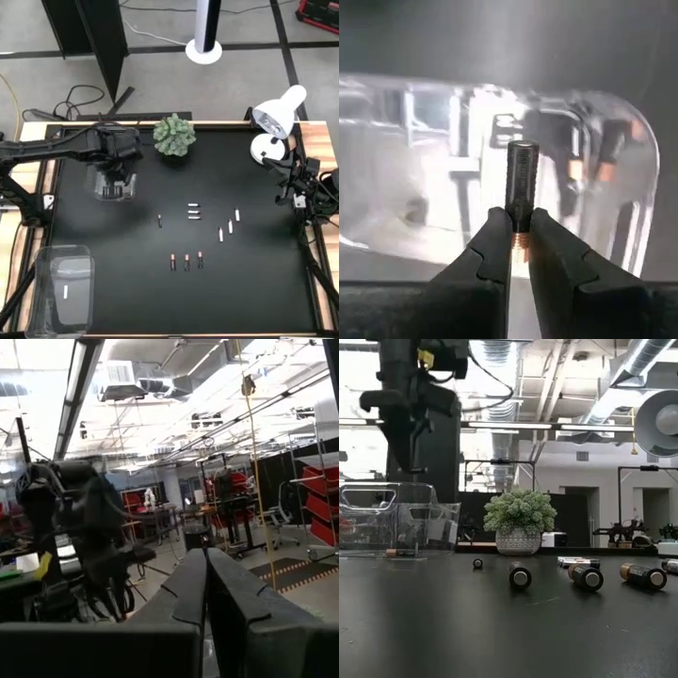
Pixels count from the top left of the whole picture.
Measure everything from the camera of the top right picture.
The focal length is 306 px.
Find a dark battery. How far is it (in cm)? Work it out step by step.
Pixel: (520, 174)
Edge pixels: (518, 233), (523, 140)
Span in pixels = sqrt((523 - 518)^2 + (233 - 140)^2) = 93 px
True span: about 3.1 cm
Distance = focal length * true span / span in pixels = 306 * 3.1 / 93 = 10.2 cm
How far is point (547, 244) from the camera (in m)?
0.076
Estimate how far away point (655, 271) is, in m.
0.256
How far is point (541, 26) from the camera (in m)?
0.224
